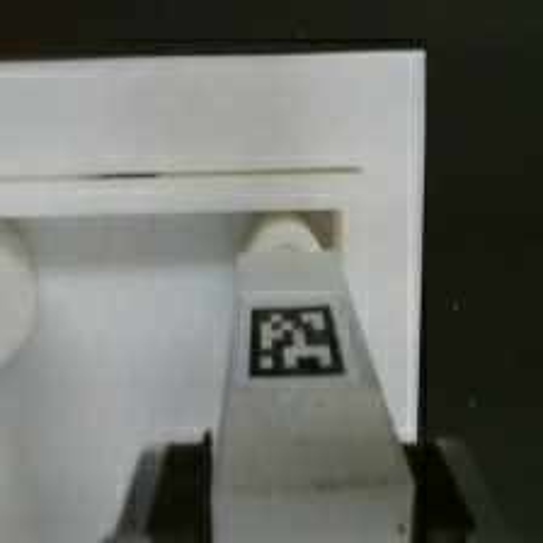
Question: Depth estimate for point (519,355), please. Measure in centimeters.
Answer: roughly 16.5 centimeters

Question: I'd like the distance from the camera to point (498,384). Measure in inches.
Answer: roughly 6.5 inches

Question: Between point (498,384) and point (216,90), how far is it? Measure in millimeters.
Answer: roughly 137 millimeters

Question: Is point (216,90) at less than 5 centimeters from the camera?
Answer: no

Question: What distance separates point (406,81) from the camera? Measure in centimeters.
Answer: roughly 12.5 centimeters

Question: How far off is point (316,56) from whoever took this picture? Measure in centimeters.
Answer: roughly 12.3 centimeters

